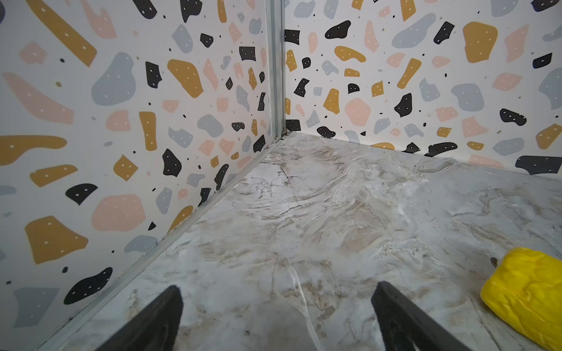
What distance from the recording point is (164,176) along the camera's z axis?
1.000ft

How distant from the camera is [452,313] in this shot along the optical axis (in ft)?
0.60

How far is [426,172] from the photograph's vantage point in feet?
1.18

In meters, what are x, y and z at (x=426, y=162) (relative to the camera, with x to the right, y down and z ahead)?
(0.291, -0.040, 0.384)

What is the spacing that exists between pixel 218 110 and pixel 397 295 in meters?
0.38

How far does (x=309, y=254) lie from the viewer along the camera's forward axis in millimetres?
236

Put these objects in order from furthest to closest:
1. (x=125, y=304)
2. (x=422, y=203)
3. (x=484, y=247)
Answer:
(x=422, y=203) > (x=484, y=247) > (x=125, y=304)

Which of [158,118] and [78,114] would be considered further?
[158,118]

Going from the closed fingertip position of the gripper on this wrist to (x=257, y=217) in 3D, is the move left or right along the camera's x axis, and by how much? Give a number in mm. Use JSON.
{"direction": "left", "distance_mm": 29}

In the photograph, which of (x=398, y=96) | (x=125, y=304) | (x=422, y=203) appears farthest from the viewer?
(x=398, y=96)

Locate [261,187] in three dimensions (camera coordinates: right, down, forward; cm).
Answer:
(-2.7, 0.5, 34.2)

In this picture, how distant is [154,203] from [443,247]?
397 mm

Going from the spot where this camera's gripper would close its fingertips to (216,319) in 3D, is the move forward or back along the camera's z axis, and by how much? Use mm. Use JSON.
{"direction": "forward", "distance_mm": 92}

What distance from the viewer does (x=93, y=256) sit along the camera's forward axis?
24.2cm

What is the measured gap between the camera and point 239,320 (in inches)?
7.27

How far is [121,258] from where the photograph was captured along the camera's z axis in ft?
0.89

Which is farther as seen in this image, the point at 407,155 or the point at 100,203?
the point at 407,155

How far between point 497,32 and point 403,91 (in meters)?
0.14

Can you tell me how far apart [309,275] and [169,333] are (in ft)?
0.53

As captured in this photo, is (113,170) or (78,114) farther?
(113,170)

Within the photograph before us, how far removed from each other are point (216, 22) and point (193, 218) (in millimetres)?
302

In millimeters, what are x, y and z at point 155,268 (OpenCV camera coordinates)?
(-142, 92, 229)

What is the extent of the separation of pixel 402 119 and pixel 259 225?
38.2 centimetres

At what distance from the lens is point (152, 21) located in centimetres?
24.7

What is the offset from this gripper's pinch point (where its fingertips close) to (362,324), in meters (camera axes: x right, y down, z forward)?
(0.078, 0.068, 0.084)

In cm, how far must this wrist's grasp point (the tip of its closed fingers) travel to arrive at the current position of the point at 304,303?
11.9

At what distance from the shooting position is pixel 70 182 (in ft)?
0.69
